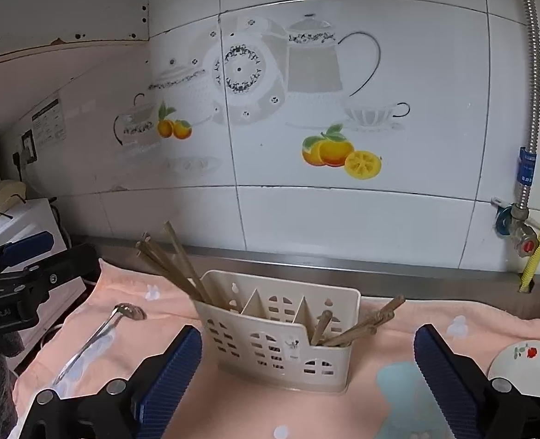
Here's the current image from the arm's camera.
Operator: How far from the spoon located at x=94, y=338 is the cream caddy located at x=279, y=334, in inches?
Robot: 15.1 in
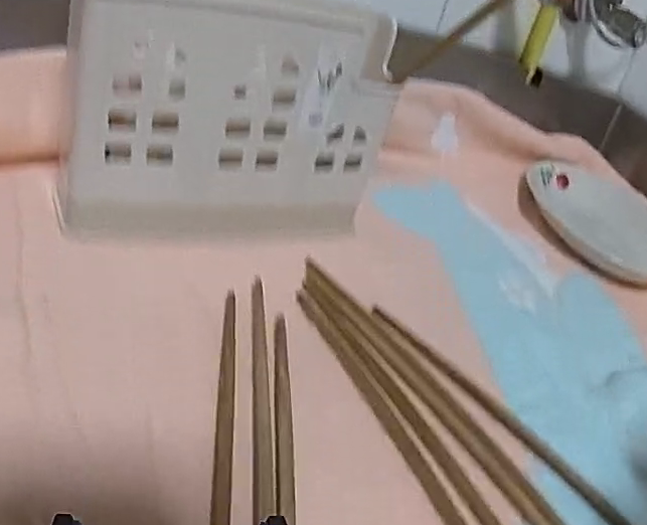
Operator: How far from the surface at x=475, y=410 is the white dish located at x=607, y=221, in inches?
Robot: 15.2 in
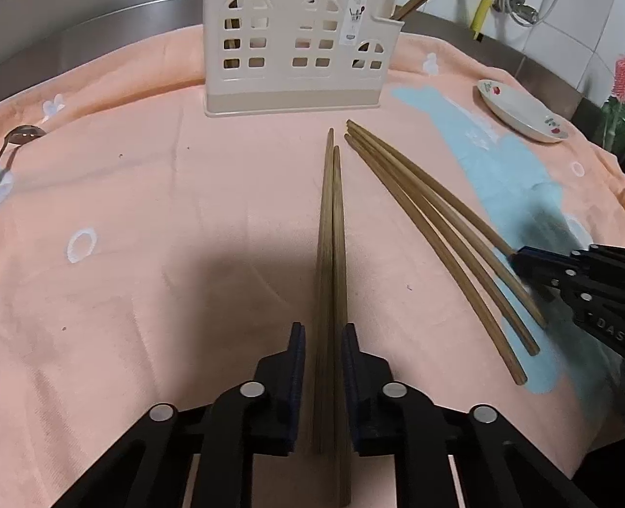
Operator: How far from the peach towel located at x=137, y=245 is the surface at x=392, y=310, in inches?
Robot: 6.1 in
